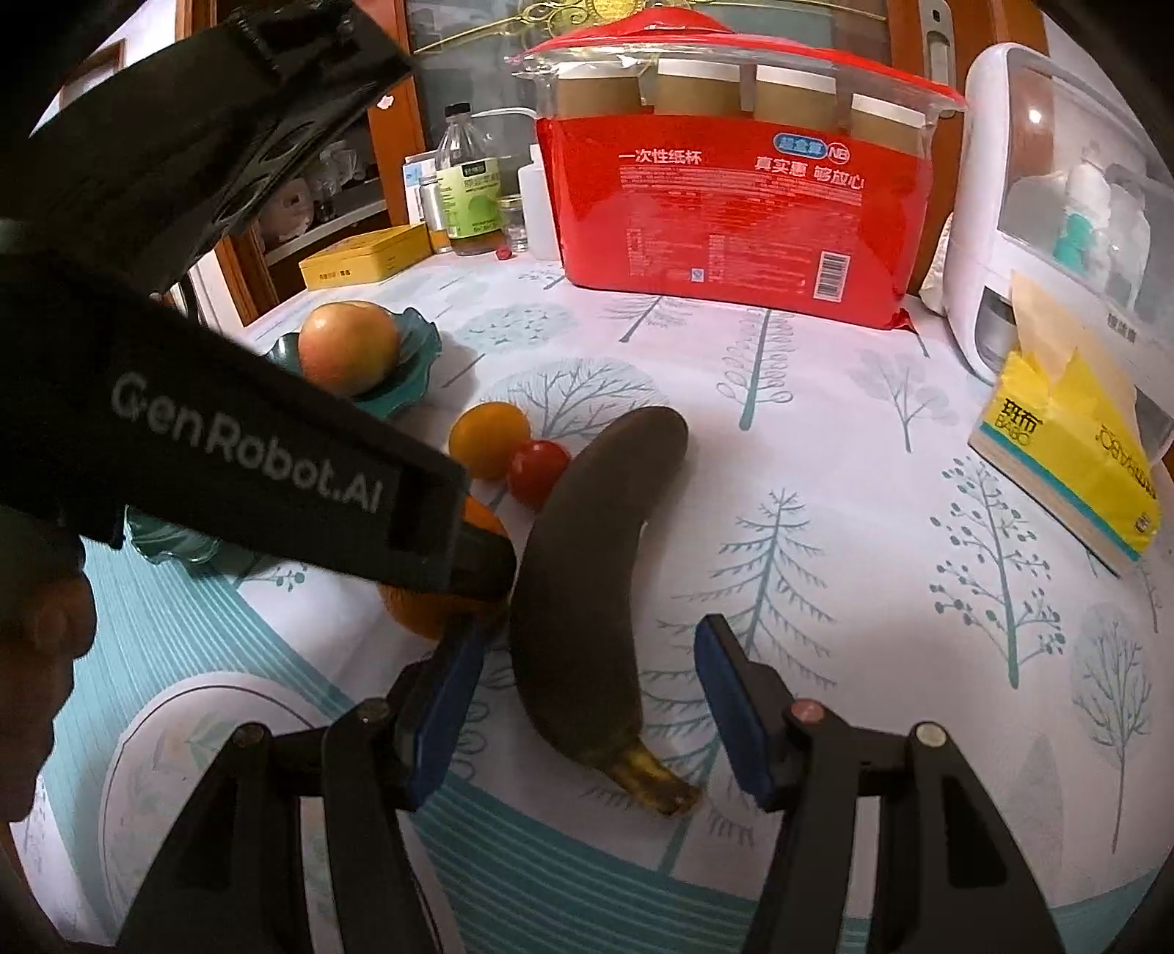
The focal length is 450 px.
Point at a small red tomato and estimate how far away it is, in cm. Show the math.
Location: (540, 461)
Endpoints: (516, 498), (552, 441)
Size in the image = √((552 - 516)² + (498 - 441)²) = 67 px
Physical size ≈ 2.6 cm
Depth = focal length × physical size / size in the image = 450 × 2.6 / 67 = 17.5 cm
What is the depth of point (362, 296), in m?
0.421
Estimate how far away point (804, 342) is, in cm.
26.5
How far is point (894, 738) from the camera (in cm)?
6.6
